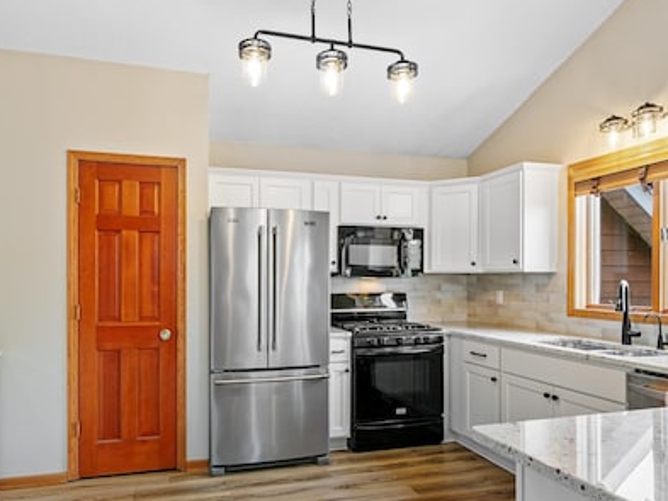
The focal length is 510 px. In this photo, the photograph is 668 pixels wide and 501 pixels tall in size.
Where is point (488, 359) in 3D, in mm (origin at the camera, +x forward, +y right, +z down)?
(3629, 1053, 756)

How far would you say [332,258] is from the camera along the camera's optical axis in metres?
4.16

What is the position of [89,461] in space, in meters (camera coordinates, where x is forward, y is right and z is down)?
(3.06, -1.55, 1.33)

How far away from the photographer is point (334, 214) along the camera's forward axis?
13.7 ft

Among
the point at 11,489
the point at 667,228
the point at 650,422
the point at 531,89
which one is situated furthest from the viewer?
the point at 531,89

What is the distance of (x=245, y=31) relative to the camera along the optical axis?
10.5ft

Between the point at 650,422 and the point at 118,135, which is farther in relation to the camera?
the point at 118,135

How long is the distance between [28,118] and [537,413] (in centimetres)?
359

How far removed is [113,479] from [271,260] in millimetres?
1710

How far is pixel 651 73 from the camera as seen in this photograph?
3.35 m

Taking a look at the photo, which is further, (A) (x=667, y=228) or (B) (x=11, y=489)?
(A) (x=667, y=228)

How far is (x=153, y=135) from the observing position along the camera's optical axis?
3.35m

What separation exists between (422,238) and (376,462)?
6.17 feet

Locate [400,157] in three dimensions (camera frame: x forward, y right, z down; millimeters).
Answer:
(4822, 587, -849)

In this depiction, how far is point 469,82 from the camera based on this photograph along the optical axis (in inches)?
159

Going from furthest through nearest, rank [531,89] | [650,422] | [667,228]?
[531,89] > [667,228] > [650,422]

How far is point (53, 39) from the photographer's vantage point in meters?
3.02

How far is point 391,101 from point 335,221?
1.03 m

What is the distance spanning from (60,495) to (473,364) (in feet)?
9.30

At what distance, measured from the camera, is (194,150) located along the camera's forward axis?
11.3 feet

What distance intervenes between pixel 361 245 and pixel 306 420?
148cm

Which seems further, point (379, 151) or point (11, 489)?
point (379, 151)

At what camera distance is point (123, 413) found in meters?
3.16
